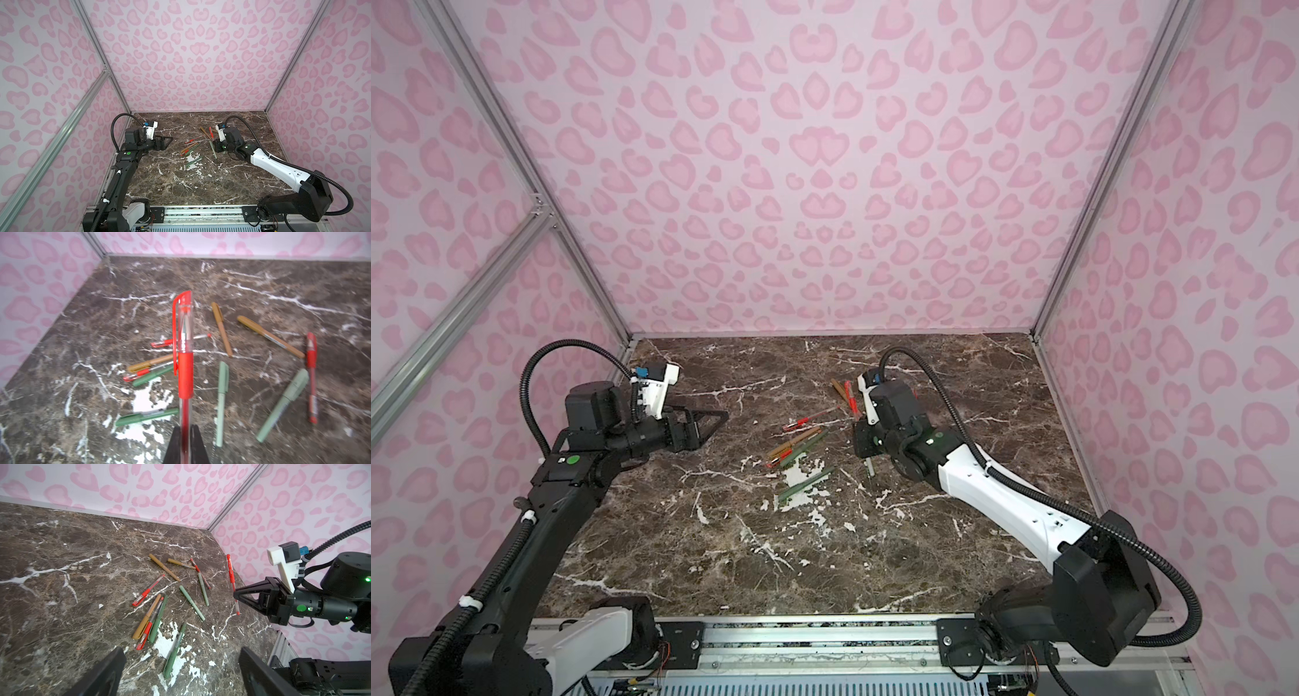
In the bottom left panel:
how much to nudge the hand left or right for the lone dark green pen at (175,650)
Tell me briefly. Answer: Roughly 0.010 m left.
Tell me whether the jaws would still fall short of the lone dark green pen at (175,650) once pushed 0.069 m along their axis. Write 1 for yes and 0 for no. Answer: 1
